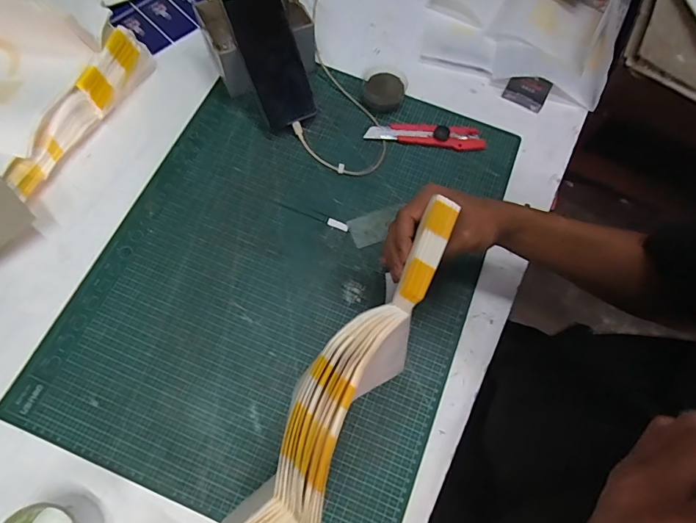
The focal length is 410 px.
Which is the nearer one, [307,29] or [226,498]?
[226,498]

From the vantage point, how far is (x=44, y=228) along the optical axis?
0.522 metres

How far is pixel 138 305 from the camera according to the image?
495 millimetres

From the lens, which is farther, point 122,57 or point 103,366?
point 122,57

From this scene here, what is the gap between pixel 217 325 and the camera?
0.493 meters

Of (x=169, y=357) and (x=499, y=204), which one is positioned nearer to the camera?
(x=499, y=204)

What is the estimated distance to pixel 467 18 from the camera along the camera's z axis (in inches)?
27.02

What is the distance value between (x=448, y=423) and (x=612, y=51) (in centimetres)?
60.8

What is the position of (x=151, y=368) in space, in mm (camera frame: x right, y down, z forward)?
(-224, 122, 472)

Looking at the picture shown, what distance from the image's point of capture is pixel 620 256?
41.1cm

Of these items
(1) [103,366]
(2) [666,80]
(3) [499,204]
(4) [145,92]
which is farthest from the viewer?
(4) [145,92]

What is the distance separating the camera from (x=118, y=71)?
57.2 cm

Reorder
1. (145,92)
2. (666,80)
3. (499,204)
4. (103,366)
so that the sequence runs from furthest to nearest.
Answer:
(145,92), (666,80), (103,366), (499,204)

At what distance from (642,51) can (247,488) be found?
2.361 feet

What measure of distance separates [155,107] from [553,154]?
1.920ft

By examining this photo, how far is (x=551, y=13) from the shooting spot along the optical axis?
73.3 cm

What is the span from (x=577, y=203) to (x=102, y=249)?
1.283m

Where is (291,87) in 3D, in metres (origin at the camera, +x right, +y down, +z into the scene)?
(-0.077, -0.239, 0.569)

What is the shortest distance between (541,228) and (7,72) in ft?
2.265

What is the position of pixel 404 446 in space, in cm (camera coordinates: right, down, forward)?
(6.2, 20.4, 45.7)

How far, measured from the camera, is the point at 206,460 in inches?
17.45

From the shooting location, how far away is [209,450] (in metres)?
0.446

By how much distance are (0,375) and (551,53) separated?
0.856 metres
